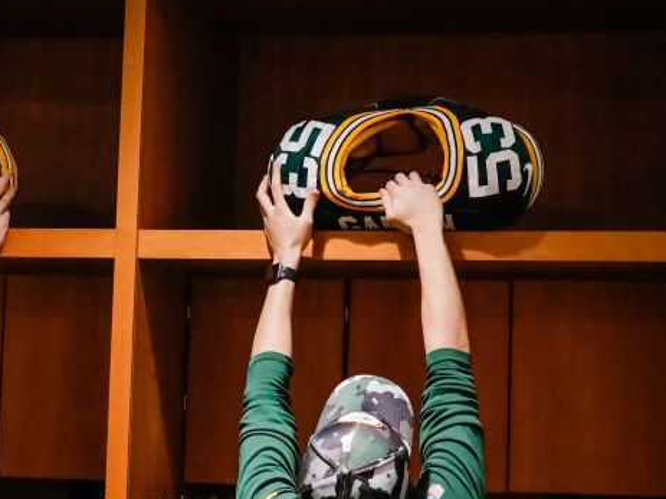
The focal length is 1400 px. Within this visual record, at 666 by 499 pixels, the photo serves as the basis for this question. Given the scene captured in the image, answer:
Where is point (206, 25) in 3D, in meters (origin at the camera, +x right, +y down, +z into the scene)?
(-0.27, -0.48, 3.03)

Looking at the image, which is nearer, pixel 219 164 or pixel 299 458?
pixel 299 458

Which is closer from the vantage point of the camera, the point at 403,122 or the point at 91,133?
the point at 403,122

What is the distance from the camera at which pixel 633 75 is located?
3.15 meters

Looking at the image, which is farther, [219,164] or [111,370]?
[219,164]

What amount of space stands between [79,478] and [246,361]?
0.43 m

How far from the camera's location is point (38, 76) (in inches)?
128

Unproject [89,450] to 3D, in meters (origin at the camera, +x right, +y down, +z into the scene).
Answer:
(-0.51, 0.42, 2.89)

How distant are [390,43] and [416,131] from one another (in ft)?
1.54

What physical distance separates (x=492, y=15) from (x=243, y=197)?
0.66 metres

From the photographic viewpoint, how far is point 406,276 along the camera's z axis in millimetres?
2915

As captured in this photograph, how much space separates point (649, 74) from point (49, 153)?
1.33 metres

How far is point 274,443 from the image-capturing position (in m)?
2.48

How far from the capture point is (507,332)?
9.42ft

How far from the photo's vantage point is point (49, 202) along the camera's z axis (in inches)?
126

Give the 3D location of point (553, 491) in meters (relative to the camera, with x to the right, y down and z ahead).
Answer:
(0.43, 0.48, 2.82)

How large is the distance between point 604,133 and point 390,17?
20.6 inches

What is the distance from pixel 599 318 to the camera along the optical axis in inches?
113

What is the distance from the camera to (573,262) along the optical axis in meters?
2.56

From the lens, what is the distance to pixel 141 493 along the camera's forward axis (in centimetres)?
259

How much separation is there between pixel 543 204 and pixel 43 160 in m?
1.12
